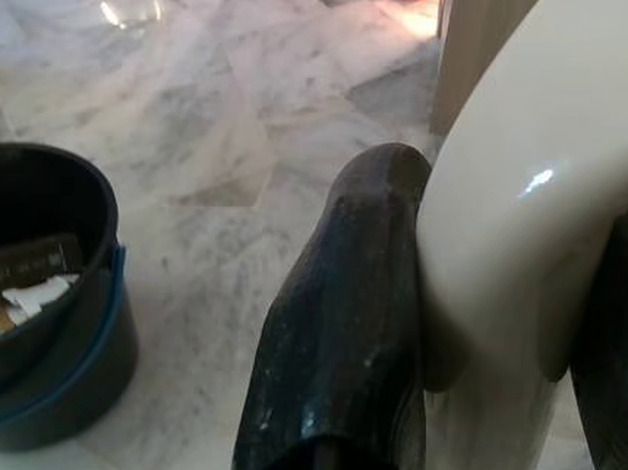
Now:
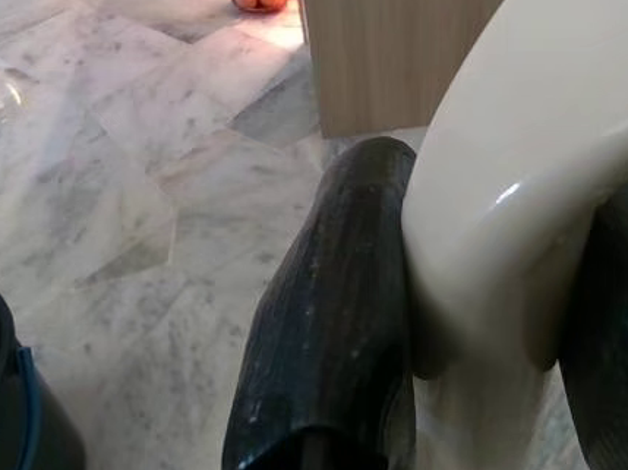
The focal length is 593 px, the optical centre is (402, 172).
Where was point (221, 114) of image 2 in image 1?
[340, 82]
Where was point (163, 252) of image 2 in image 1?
[253, 195]
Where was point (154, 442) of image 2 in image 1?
[198, 368]
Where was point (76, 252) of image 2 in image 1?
[178, 171]
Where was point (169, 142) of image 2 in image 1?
[285, 94]
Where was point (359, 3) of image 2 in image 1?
[505, 12]
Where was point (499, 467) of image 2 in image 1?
on the gripper
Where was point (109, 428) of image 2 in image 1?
[163, 341]
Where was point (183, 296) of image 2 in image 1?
[259, 242]
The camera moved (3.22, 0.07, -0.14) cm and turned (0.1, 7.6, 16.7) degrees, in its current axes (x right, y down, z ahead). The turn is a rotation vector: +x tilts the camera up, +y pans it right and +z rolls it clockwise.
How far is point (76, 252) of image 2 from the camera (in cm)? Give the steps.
In image 1: (178, 171)
Lens distortion: small
Without the rotation = (178, 171) rotated by (-0.1, -7.6, -16.7) degrees = (94, 252)
Disparity in x = 94 − 76 = 18 px
Pixels from centre = 94 − 402 = -308 px
Depth = (focal length × move right − pixels from centre × move ahead) / disparity = (593 × 3.22 − (-308) × (-0.14)) / 18 = (1909.46 − 43.12) / 18 = 1866.34 / 18 = 103.7 cm
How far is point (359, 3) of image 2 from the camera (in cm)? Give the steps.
In image 1: (505, 12)
Lens distortion: small
Without the rotation = (505, 12) rotated by (-0.1, -7.6, -16.7) degrees = (377, 3)
Disparity in x = 377 − 359 = 18 px
Pixels from centre = 377 − 402 = -25 px
Depth = (focal length × move right − pixels from centre × move ahead) / disparity = (593 × 3.22 − (-25) × (-0.14)) / 18 = (1909.46 − 3.5) / 18 = 1905.96 / 18 = 105.9 cm
